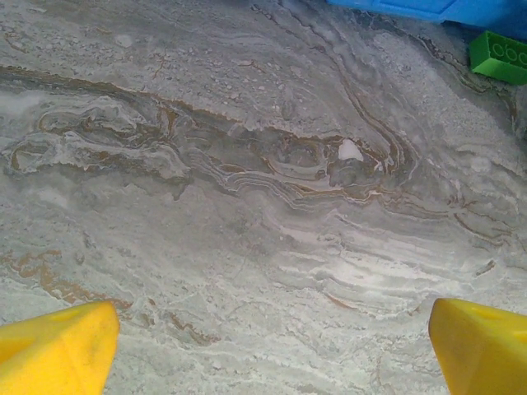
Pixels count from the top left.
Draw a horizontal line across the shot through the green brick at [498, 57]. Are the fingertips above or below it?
below
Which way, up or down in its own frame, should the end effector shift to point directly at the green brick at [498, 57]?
up
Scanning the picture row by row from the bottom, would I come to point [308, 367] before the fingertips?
yes
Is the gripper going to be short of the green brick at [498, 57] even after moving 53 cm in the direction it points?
no
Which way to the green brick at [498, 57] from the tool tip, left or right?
right
